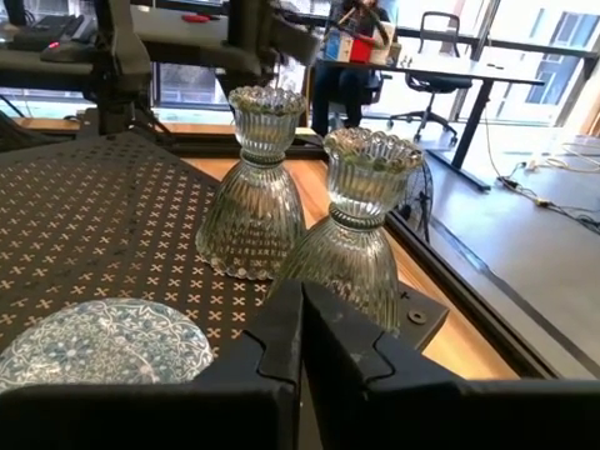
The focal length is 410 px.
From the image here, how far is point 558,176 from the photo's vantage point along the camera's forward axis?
3599 mm

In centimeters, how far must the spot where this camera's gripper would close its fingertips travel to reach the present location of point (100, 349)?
6.3

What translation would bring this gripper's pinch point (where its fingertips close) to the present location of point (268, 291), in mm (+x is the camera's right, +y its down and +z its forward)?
(-19, 16, 106)

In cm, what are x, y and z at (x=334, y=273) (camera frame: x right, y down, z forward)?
(1.4, 2.1, 17.6)

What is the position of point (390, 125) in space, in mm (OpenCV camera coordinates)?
(798, -885, 3717)

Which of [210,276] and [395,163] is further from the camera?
[210,276]

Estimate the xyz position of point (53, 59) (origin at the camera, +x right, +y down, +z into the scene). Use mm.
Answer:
(-538, -361, 842)

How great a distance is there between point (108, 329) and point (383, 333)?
88 mm

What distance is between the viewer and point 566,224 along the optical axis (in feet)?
9.30

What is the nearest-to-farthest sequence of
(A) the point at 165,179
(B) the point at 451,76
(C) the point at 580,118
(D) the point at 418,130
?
(A) the point at 165,179
(B) the point at 451,76
(D) the point at 418,130
(C) the point at 580,118

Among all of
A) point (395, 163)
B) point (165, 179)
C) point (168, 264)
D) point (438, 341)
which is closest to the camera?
point (395, 163)

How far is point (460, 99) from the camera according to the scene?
3.80 metres

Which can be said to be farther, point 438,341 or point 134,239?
point 438,341

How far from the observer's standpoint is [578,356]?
1.75 meters

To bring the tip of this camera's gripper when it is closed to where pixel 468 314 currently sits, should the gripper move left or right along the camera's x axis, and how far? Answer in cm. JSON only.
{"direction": "right", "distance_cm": 17.0}

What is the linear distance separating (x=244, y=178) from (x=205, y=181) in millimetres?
93

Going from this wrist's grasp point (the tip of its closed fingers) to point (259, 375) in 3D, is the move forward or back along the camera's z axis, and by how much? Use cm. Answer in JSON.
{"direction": "back", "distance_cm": 5.0}

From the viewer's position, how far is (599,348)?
182.5 cm

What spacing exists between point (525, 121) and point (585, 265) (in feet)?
9.05

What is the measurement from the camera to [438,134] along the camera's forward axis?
3857 mm

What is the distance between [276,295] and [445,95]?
417.1cm

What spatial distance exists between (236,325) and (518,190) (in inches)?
136.81

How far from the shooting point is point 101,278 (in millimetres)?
195

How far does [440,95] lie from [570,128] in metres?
1.90

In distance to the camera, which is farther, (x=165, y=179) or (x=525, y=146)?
(x=525, y=146)

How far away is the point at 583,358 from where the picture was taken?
5.748 feet

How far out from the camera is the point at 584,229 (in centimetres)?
281.5
